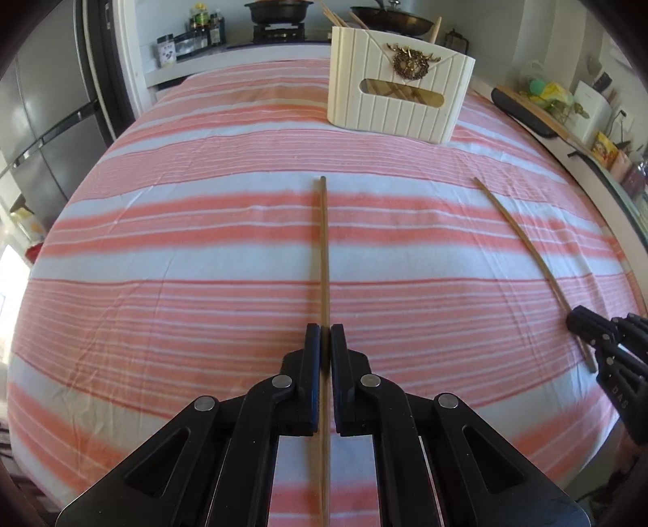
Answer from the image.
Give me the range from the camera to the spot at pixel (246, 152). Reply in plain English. The estimated depth of the spot at pixel (246, 152) from the camera is 8.5 inches.
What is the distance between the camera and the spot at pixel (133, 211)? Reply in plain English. Seen from the camera, the spot at pixel (133, 211) lies at a depth of 6.7 inches.
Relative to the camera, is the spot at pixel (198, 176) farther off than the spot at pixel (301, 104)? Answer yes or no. no
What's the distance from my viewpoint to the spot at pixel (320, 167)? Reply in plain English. The range from the camera to the spot at pixel (320, 167) is 8.1 inches.
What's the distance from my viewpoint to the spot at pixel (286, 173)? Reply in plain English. Along the camera's viewing axis, the spot at pixel (286, 173) is 7.8 inches out.
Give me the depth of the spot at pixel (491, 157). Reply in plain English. In camera coordinates, the spot at pixel (491, 157) has a depth of 10.2 inches.
